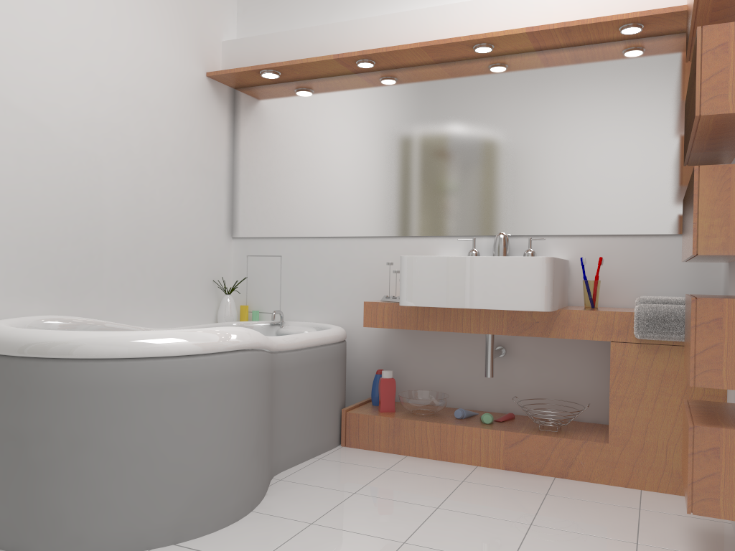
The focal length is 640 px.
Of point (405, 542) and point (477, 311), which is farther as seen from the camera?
point (477, 311)

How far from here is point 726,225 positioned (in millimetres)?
1713

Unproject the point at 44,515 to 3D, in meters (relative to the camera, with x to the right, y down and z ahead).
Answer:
(-0.94, 0.70, 1.86)

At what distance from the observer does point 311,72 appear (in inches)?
136

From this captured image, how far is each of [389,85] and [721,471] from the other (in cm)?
241

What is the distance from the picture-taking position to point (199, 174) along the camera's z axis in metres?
3.51

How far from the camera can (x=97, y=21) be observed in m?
2.86

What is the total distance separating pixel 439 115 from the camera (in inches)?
128

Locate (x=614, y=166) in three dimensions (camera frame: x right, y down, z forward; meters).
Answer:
(1.13, -0.50, 2.91)

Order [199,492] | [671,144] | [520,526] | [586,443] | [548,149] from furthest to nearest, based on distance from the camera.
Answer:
[548,149] → [671,144] → [586,443] → [520,526] → [199,492]

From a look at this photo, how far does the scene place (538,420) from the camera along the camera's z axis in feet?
9.11

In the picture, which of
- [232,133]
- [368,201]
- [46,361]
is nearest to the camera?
[46,361]

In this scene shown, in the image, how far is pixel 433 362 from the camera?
3.28 metres

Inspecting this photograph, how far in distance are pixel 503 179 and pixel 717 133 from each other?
1247 millimetres

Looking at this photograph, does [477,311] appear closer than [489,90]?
Yes

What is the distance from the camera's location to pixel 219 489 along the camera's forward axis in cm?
207

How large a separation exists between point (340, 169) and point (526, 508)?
1.99 meters

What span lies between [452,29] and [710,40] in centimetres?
157

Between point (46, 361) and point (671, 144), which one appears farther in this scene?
point (671, 144)

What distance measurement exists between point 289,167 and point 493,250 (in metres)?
1.30

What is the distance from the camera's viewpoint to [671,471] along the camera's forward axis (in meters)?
2.49

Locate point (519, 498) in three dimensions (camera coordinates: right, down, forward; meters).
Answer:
(0.58, 0.85, 2.41)

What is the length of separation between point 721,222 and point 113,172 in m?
2.50
